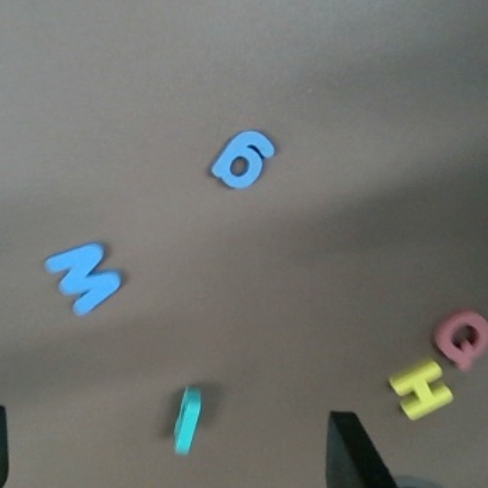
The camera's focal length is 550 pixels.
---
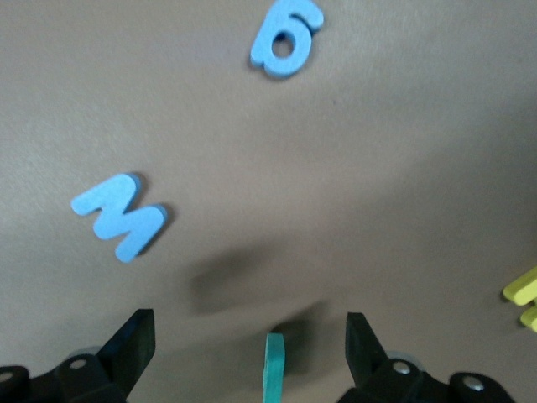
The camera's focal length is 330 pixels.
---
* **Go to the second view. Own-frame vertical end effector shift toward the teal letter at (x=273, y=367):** down
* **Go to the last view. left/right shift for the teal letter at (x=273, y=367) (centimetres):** 1 right
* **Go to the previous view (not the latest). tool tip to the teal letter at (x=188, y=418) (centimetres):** 16
